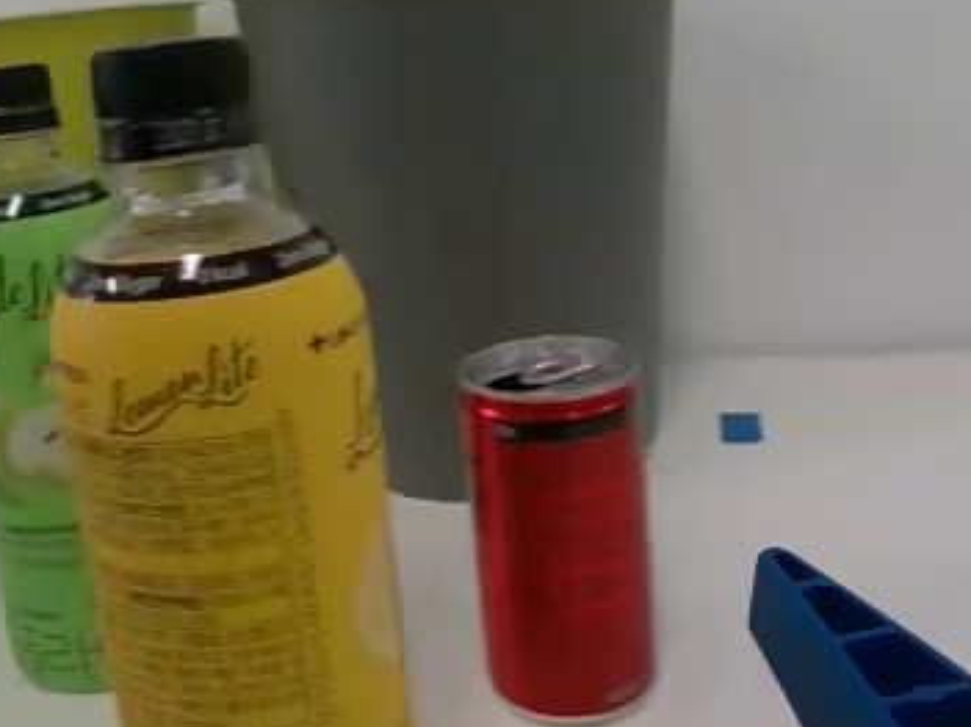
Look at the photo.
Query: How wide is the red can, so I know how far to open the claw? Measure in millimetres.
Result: 49mm.
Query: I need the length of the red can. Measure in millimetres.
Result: 113mm.
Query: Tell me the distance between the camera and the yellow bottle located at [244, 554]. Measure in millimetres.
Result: 198mm.
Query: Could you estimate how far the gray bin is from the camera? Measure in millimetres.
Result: 429mm.
